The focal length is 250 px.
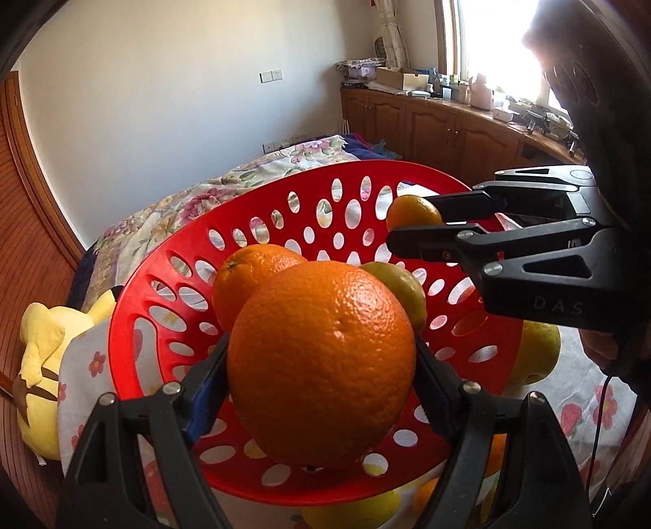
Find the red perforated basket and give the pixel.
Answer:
[162,285]

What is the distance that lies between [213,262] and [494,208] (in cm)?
20.8

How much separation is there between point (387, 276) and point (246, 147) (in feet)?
6.476

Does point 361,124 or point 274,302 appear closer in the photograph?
point 274,302

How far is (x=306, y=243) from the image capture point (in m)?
0.235

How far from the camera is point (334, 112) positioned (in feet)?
6.217

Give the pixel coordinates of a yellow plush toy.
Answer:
[40,366]

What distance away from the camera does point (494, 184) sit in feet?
0.389

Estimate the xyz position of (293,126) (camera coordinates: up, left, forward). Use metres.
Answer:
(1.186, 0.244, 1.821)

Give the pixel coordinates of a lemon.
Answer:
(533, 354)

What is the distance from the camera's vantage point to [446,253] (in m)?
0.107

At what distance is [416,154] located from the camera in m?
1.462

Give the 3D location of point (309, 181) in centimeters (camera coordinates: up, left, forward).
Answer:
(8.1, 1.2, 22.1)

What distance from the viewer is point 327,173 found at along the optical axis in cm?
21.7

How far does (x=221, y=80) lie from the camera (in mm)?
1296

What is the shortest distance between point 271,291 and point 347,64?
2.100 metres

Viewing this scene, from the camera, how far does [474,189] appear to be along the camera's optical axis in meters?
0.126

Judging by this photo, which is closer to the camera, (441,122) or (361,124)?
(441,122)

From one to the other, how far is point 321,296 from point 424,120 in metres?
1.610

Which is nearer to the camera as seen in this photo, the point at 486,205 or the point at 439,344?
the point at 486,205
